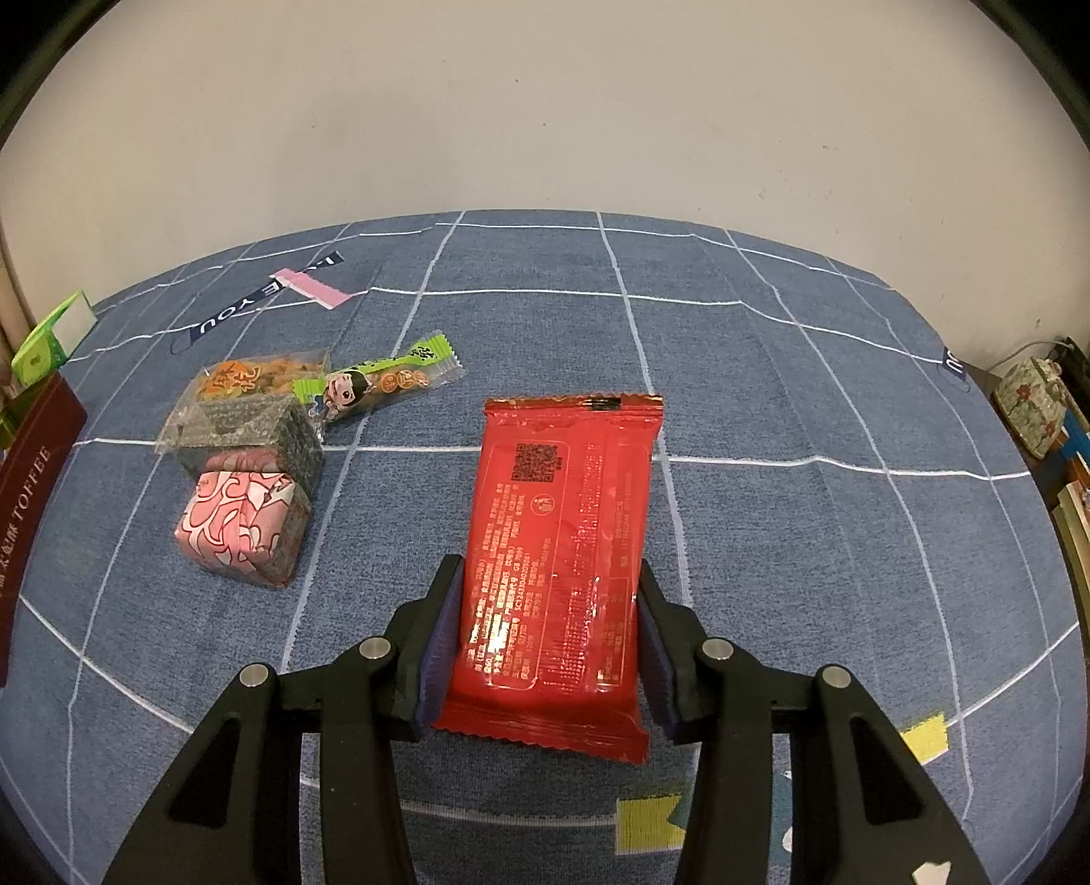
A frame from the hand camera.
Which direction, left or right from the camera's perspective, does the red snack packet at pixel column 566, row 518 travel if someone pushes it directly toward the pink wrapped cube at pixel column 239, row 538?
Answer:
Left.
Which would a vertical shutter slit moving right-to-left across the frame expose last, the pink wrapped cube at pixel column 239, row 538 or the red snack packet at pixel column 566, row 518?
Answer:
The pink wrapped cube.
